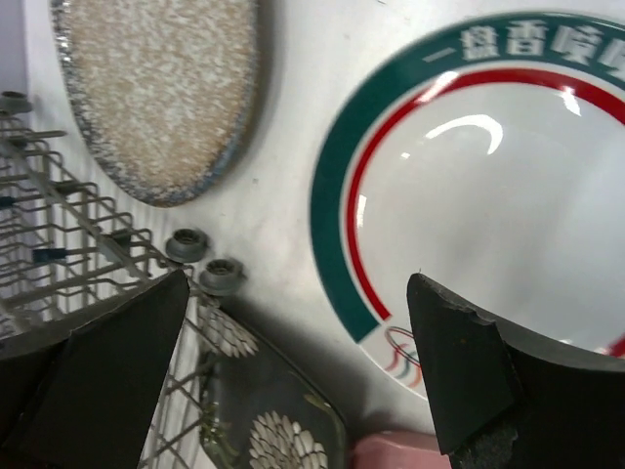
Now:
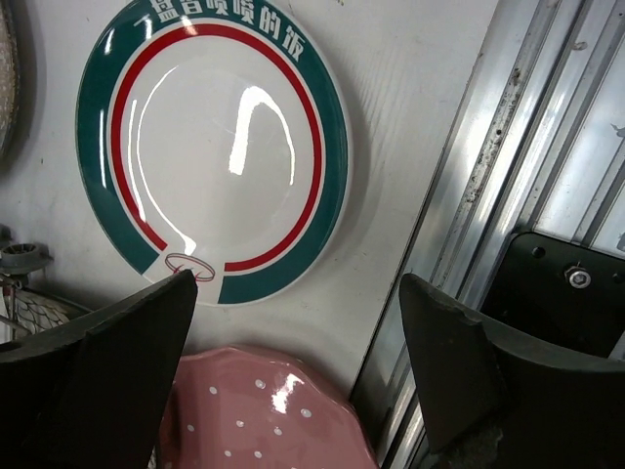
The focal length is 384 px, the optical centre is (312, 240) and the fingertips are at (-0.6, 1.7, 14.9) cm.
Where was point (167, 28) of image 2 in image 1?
[472, 68]
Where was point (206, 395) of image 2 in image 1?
out of view
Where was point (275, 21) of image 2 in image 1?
out of view
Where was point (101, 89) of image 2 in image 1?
[354, 127]
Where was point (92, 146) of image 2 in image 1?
[329, 186]
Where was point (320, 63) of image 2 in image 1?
out of view
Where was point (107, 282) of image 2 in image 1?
[299, 321]
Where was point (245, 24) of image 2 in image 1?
[614, 82]
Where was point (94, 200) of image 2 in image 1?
[316, 246]
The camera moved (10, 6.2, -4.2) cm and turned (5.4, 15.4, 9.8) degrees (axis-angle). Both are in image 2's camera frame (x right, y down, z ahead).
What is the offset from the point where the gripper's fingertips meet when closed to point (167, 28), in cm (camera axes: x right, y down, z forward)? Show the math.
Match in image 1: (472, 68)
Lens distortion: small
Corrected for the turn = (472, 68) rotated by (-5.4, -15.4, -9.8) degrees = (333, 105)
Disparity in x = 333 − 167 = 166 px
Pixels from centre = 333 − 312 = 21 px
Depth = (focal length × move right − pixels from centre × move ahead) / disparity = (384 × 10 − 21 × (-4.2)) / 166 = (3840 − (-88.2)) / 166 = 3928.2 / 166 = 23.7 cm
Right of the camera ≈ -9.1 cm
Down from the camera ≈ -13.2 cm
Offset = (right, down, depth) − fingertips = (-9.1, -13.2, 23.7) − (-0.6, 1.7, 14.9) = (-8.5, -14.9, 8.8) cm
Is that point where the fingertips would close? no
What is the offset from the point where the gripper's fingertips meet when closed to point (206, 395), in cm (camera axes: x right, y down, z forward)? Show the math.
Match in image 1: out of view, so can't triangulate
Estimated depth ≈ 30.6 cm
Right of the camera ≈ -8.5 cm
Down from the camera ≈ 12.5 cm
Offset = (right, down, depth) − fingertips = (-8.5, 12.5, 30.6) − (-0.6, 1.7, 14.9) = (-7.9, 10.8, 15.7) cm
Is that point where the fingertips would close? no
